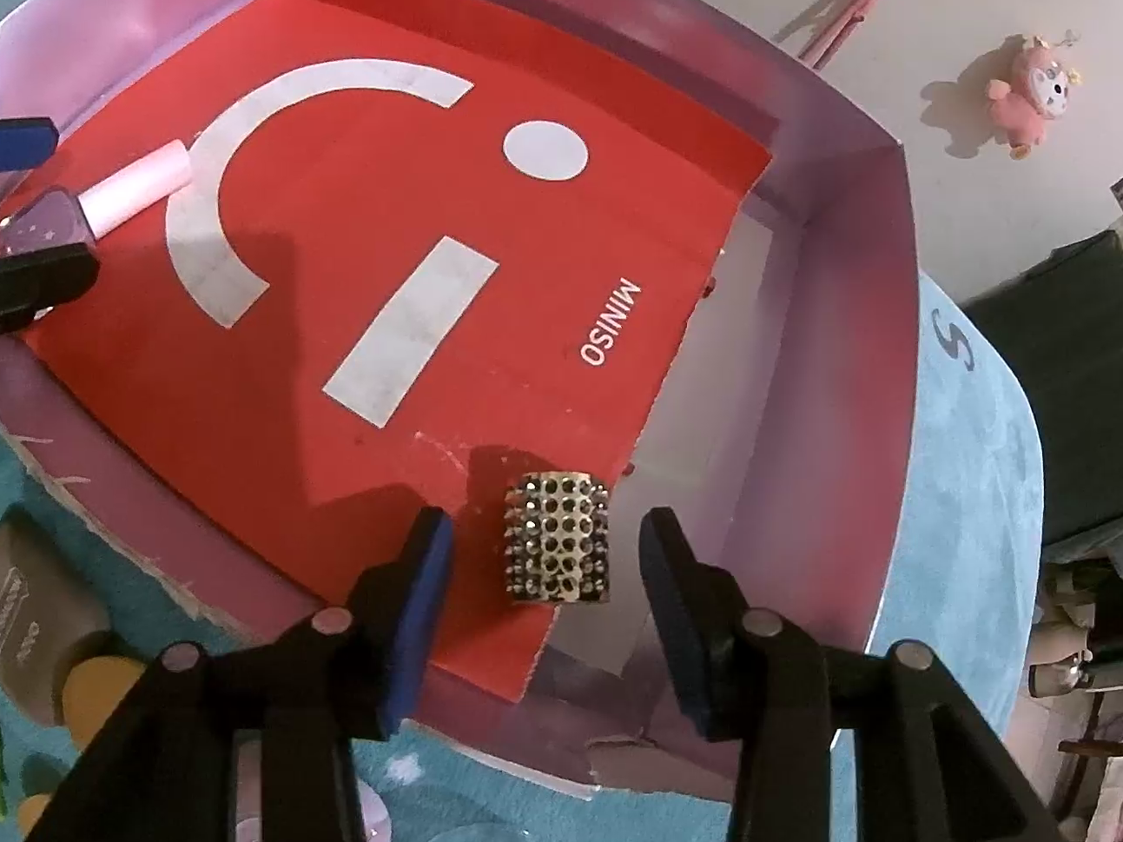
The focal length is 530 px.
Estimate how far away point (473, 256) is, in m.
0.165
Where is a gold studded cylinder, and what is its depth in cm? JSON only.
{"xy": [560, 536], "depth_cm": 11.6}
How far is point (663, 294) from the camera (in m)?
0.177
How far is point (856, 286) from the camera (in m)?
0.155
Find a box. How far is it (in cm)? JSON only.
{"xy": [847, 322], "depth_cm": 15.2}
